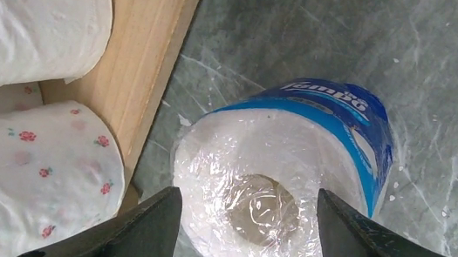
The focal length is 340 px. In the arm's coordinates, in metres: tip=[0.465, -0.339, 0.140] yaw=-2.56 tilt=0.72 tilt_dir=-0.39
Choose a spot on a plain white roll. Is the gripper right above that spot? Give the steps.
Plain white roll: pixel (231, 145)
Going straight down, the gripper lands at: (273, 191)
Error right in the image ~ -0.020 m
Error up in the image ~ 0.020 m
Image right, in the arm's axes = (cos(yaw), sin(yaw)) = (cos(-2.56), sin(-2.56)) = (-0.836, -0.549)
Image up, in the arm's axes = (-sin(yaw), cos(yaw)) = (0.549, -0.836)
Move = error right * image right + error up * image up = -0.020 * (-0.836, -0.549) + 0.020 * (0.549, -0.836) = (0.028, -0.006) m
Target = tip + move = (0.465, -0.339) + (0.028, -0.006) = (0.493, -0.345) m
Length of the move = sqrt(0.028**2 + (-0.006)**2) = 0.029 m
Lined up (within 0.02 m)? 0.029 >= 0.02, so no
